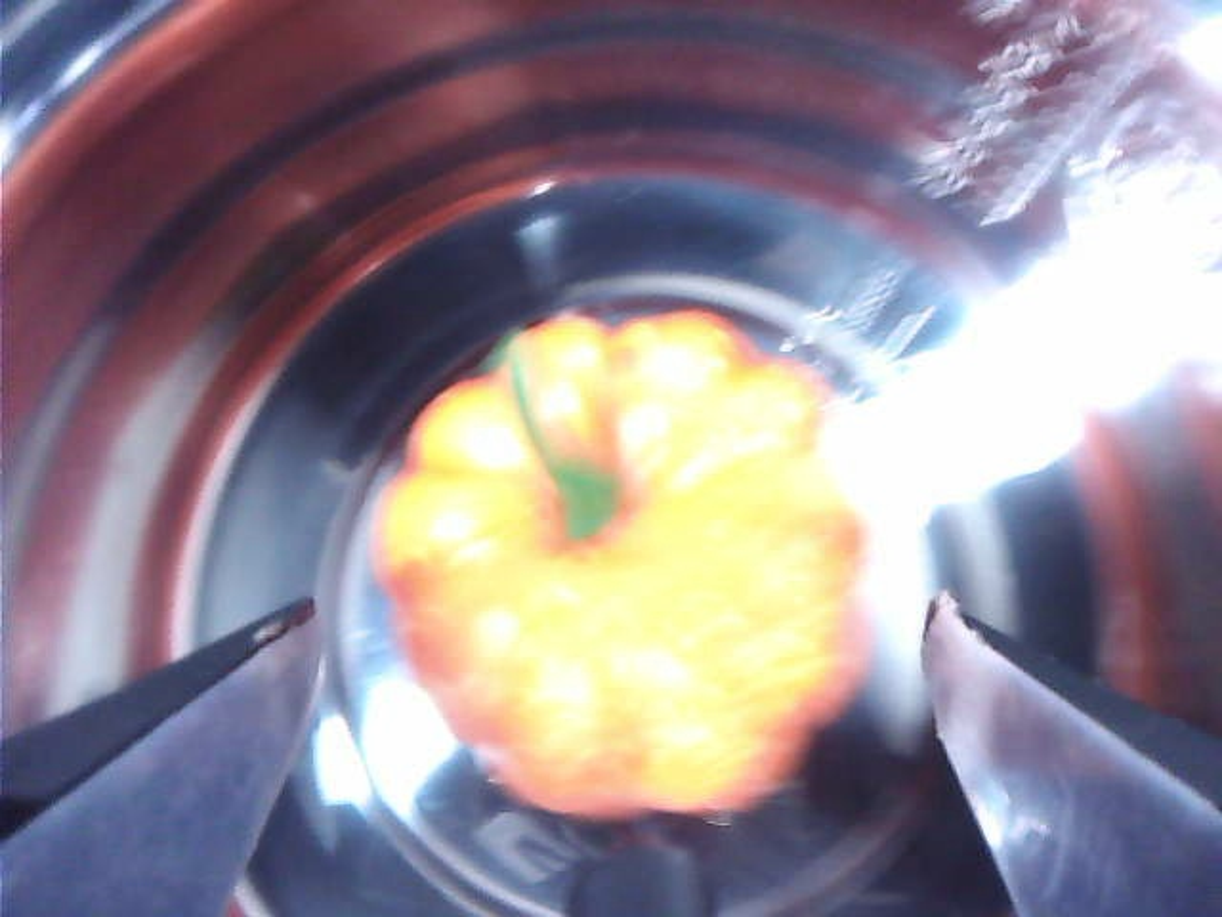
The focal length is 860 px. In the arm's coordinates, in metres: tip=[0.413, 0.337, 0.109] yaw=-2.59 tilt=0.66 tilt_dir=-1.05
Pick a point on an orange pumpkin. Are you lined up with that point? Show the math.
Orange pumpkin: pixel (621, 562)
Where the gripper would land if lowered vertically: (625, 621)
Error right in the image: about -0.001 m
Error up in the image: about 0.006 m
Image right, in the arm's axes = (cos(yaw), sin(yaw)) = (cos(-2.59), sin(-2.59)) = (-0.852, -0.524)
Image up, in the arm's axes = (-sin(yaw), cos(yaw)) = (0.524, -0.852)
Move = error right * image right + error up * image up = -0.001 * (-0.852, -0.524) + 0.006 * (0.524, -0.852) = (0.004, -0.005) m
Target = tip + move = (0.413, 0.337) + (0.004, -0.005) = (0.417, 0.332) m
Distance to move = sqrt(0.004^2 + (-0.005)^2) = 0.006 m
Lined up (within 0.02 m)? 0.006 < 0.02, so yes
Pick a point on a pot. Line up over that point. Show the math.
Pot: pixel (172, 381)
Where the gripper would land if lowered vertically: (625, 621)
Error right in the image: about -0.087 m
Error up in the image: about 0.046 m
Image right, in the arm's axes = (cos(yaw), sin(yaw)) = (cos(-2.59), sin(-2.59)) = (-0.852, -0.524)
Image up, in the arm's axes = (-sin(yaw), cos(yaw)) = (0.524, -0.852)
Move = error right * image right + error up * image up = -0.087 * (-0.852, -0.524) + 0.046 * (0.524, -0.852) = (0.098, 0.006) m
Target = tip + move = (0.413, 0.337) + (0.098, 0.006) = (0.511, 0.343) m
Distance to move = sqrt(0.098^2 + 0.006^2) = 0.098 m
Lined up to begin with (within 0.02 m)? 0.098 >= 0.02, so no
